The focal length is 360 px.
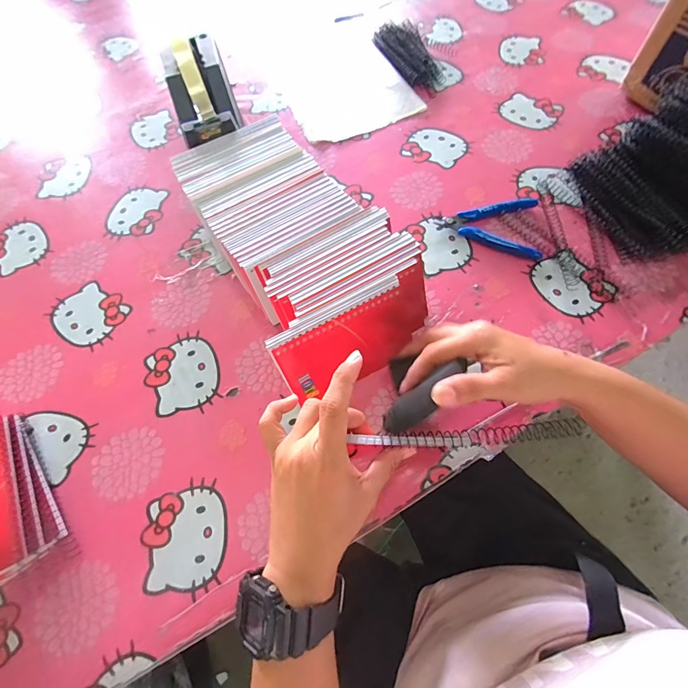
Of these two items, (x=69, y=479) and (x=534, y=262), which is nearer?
(x=69, y=479)

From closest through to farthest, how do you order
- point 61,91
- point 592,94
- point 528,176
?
point 528,176
point 592,94
point 61,91

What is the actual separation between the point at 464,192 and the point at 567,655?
1.500 feet

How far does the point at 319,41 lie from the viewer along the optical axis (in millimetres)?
625

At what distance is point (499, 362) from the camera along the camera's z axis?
10.45 inches

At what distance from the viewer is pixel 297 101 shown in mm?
556

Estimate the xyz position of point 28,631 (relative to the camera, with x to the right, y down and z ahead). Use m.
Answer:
(-0.256, 0.233, 0.296)

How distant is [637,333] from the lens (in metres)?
0.370

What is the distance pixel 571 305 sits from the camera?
1.286ft

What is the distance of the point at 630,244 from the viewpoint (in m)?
0.404

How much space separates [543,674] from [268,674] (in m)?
0.171

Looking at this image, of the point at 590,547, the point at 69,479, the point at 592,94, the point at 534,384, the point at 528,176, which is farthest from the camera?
the point at 592,94

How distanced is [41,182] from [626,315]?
0.754 meters

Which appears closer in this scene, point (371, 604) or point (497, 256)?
point (497, 256)

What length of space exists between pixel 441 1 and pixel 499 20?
113mm

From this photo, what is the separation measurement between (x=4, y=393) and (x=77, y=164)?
0.342 m

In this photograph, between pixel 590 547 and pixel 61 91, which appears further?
pixel 61 91

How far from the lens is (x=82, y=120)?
0.569 meters

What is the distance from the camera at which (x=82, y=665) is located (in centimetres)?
28.3

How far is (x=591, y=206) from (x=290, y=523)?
472 millimetres

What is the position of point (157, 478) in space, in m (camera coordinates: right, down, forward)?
(-0.174, 0.126, 0.341)

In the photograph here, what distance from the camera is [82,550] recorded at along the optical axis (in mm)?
313

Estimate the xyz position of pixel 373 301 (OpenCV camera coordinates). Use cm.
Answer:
(2.7, -3.8, 33.1)
